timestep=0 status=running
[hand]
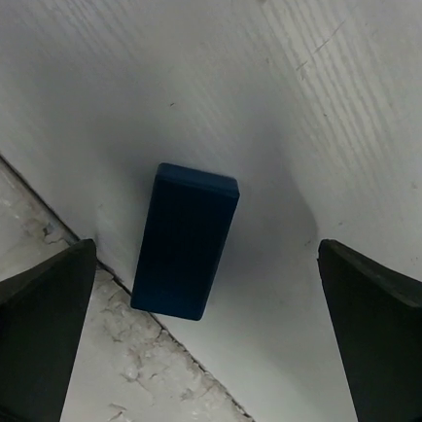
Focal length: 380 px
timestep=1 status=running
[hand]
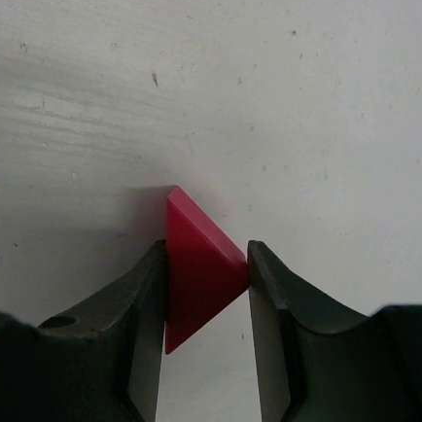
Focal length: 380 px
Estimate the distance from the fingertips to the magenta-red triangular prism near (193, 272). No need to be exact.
Looks like 2cm.

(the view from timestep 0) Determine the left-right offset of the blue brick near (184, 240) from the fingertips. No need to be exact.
Probably 1cm to the left.

